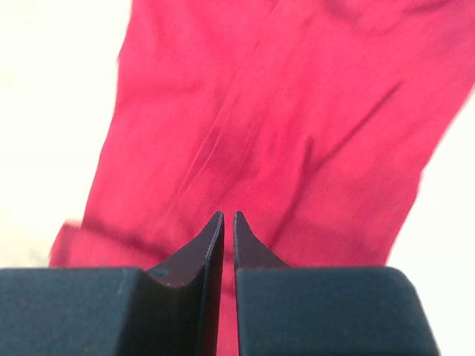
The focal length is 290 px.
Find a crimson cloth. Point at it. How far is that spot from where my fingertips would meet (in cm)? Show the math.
Where the fingertips would meet: pixel (227, 218), depth ≈ 14.9 cm
Crimson cloth: pixel (299, 114), depth ≈ 20.5 cm
Ahead = object depth - fingertip depth = 20.5 - 14.9 = 5.6 cm
Right of the fingertips ≈ 4.8 cm
Down from the fingertips ≈ -6.5 cm
Distance = √(ahead² + right² + down²) = √(5.6² + 4.8² + (-6.5)²) = 9.8 cm
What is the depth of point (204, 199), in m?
0.224
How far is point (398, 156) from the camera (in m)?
0.189
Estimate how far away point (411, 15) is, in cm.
18.7
